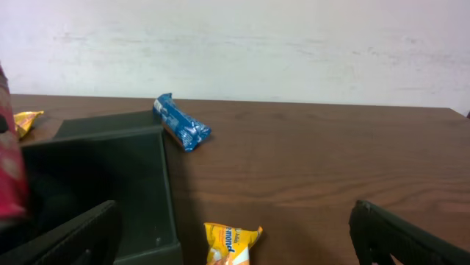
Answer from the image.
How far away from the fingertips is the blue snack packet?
33.8 cm
